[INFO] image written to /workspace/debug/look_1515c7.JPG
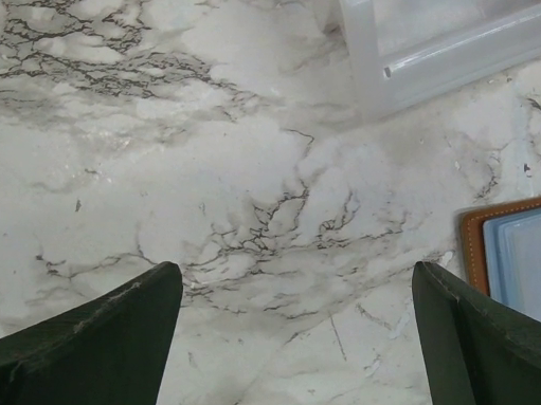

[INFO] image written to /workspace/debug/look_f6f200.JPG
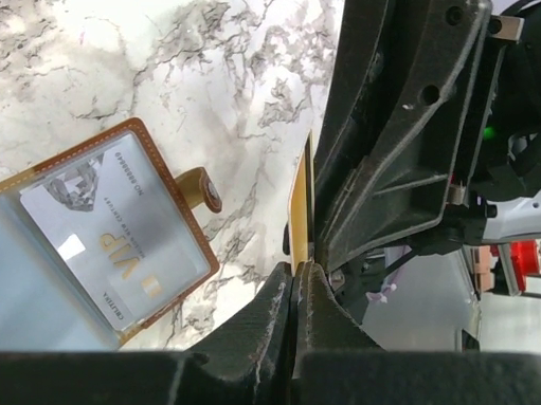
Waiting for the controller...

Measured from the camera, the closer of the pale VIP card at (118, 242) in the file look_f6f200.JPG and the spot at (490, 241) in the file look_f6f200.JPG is the pale VIP card at (118, 242) in the file look_f6f200.JPG.
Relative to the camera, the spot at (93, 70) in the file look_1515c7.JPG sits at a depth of 24cm.
